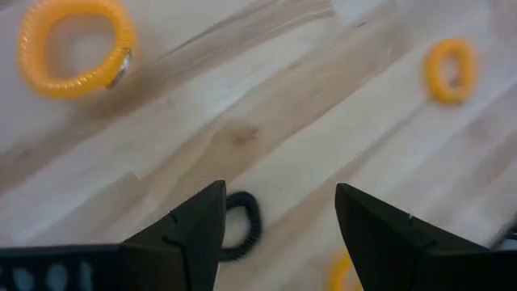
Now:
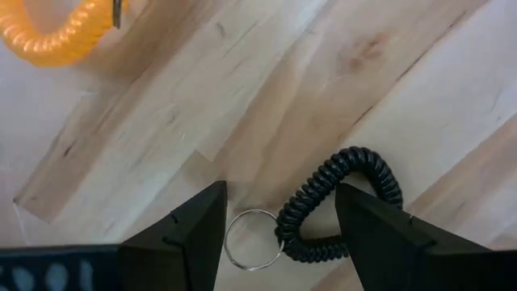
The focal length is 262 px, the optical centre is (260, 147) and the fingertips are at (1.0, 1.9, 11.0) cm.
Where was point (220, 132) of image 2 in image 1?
[152, 162]
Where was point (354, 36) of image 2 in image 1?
[244, 125]
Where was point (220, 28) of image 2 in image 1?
[170, 103]
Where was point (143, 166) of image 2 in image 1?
[86, 176]
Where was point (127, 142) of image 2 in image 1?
[79, 157]
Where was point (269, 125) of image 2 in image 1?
[185, 165]
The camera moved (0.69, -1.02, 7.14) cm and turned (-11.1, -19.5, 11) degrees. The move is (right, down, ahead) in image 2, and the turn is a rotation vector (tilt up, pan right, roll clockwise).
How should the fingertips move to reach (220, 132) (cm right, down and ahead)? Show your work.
In image 1: (152, 162)
Lens distortion: small
Without the rotation = (152, 162) rotated by (11.1, 19.5, -11) degrees = (246, 122)
Shift in x = 246 - 220 = 26 px
Pixels from centre = 246 - 260 = -14 px
Depth = (focal length × move right - pixels from centre × move ahead) / shift = (262 × 0.69 - (-14) × 7.14) / 26 = (180.78 - (-99.96)) / 26 = 280.74 / 26 = 10.8 cm
Right of the camera = (x - centre x) × depth / focal length = (220 - 260) × 10.8 / 262 = -1.6 cm
Down from the camera = (y - centre y) × depth / focal length = (132 - 147) × 10.8 / 262 = -0.6 cm
Offset = (right, down, depth) - fingertips = (-1.6, -0.6, 10.8) - (1.0, 1.9, 11.0) = (-2.6, -2.5, -0.2) cm
Between the fingers? no
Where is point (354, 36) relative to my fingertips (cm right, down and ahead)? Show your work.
In image 1: (244, 125)
Lens distortion: small
Without the rotation = (244, 125) rotated by (11.1, 19.5, -11) degrees = (326, 65)
Shift in y = 65 - 36 = 29 px
Pixels from centre = 65 - 147 = -82 px
Depth = (focal length × move down - pixels from centre × move ahead) / shift = (262 × (-1.02) - (-82) × 7.14) / 29 = (-267.24 - (-585.48)) / 29 = 318.24 / 29 = 11.0 cm
Right of the camera = (x - centre x) × depth / focal length = (354 - 260) × 11.0 / 262 = 3.9 cm
Down from the camera = (y - centre y) × depth / focal length = (36 - 147) × 11.0 / 262 = -4.7 cm
Offset = (right, down, depth) - fingertips = (3.9, -4.7, 11.0) - (1.0, 1.9, 11.0) = (2.9, -6.6, 0.0) cm
Between the fingers? no
